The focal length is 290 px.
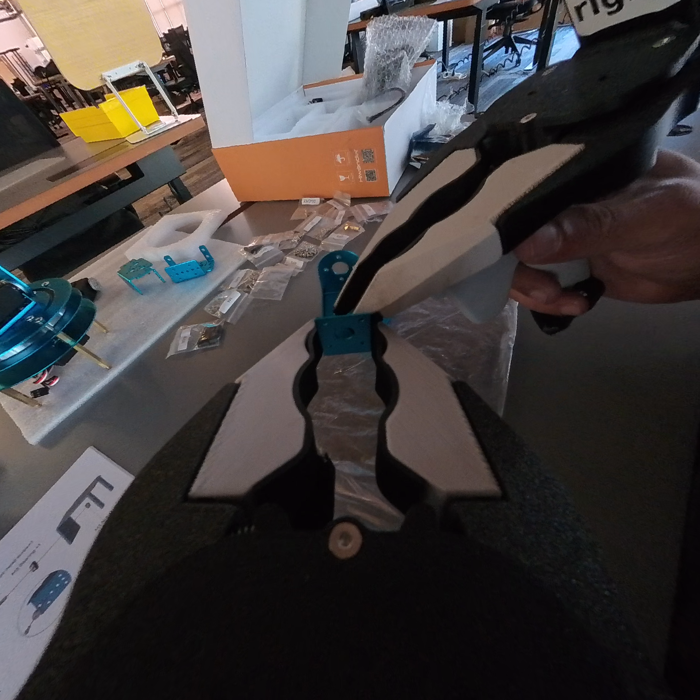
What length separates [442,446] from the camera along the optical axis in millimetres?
73

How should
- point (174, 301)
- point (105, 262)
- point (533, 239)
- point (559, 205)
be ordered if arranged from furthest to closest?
point (105, 262), point (174, 301), point (533, 239), point (559, 205)

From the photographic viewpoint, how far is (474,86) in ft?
6.876

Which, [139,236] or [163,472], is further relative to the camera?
[139,236]

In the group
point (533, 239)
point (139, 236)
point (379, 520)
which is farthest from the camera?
point (139, 236)

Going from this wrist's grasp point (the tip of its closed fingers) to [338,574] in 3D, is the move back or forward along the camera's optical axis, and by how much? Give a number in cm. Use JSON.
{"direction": "back", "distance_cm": 10.5}

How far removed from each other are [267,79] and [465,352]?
59.7 centimetres

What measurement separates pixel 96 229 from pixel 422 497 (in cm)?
184.2

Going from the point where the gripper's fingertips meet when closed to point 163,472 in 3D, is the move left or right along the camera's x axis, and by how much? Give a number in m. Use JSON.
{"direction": "left", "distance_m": 0.042}

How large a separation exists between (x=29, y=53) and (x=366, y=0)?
5.561 m

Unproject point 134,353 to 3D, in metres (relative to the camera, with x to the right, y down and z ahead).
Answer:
(-0.235, 0.004, 0.321)

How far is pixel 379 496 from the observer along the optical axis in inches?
7.45

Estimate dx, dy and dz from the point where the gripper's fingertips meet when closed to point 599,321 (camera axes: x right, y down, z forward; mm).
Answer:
(201, -9, 83)

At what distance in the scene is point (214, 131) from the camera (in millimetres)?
447

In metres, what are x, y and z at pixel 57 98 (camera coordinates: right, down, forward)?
(-4.274, -3.682, 4.295)

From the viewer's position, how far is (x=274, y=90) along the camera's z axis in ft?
1.794

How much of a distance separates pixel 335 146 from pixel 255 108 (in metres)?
0.245

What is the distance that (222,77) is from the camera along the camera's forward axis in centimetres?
37.9

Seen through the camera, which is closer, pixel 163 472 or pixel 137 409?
pixel 163 472

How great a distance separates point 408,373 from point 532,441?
0.477 feet

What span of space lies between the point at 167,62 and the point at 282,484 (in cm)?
629.6

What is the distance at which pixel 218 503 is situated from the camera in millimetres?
61

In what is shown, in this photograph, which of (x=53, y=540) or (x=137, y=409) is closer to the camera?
(x=53, y=540)

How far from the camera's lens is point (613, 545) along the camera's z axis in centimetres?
15.3

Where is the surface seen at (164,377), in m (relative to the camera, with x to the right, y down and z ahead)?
(-0.185, 0.028, 0.294)

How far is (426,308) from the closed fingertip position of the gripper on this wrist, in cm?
14.9

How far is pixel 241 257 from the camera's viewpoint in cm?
40.0
